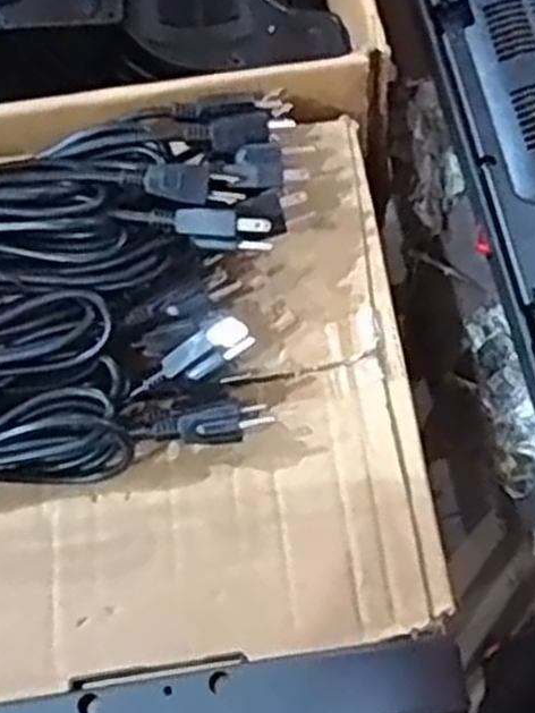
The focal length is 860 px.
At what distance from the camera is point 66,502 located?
531mm

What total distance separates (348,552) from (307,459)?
61 mm

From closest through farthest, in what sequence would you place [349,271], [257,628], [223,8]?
1. [257,628]
2. [349,271]
3. [223,8]

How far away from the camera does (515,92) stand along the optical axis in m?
0.574

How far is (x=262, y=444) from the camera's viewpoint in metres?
0.533

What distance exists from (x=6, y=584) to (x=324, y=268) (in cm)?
26.8

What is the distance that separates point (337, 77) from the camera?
1.860 ft

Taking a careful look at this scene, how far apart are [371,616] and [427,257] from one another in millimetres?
265

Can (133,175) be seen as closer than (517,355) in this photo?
Yes

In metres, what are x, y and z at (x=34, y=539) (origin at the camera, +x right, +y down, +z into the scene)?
(-0.135, 0.108, 0.529)

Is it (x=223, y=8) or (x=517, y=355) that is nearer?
(x=517, y=355)

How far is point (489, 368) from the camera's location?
589mm

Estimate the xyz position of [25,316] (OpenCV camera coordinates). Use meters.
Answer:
(-0.139, -0.023, 0.523)

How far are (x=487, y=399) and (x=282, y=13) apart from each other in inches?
13.09

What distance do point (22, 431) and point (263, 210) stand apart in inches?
7.27

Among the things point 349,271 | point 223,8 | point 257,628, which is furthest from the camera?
point 223,8

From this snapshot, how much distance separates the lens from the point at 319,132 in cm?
57.4

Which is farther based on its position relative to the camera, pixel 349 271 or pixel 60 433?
pixel 349 271

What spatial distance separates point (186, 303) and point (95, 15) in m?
0.243

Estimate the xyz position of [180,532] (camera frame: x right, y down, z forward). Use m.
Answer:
(-0.049, 0.103, 0.517)

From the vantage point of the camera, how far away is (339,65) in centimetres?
56.1

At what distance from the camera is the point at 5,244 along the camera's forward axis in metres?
0.500

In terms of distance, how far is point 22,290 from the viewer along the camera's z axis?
0.508 meters
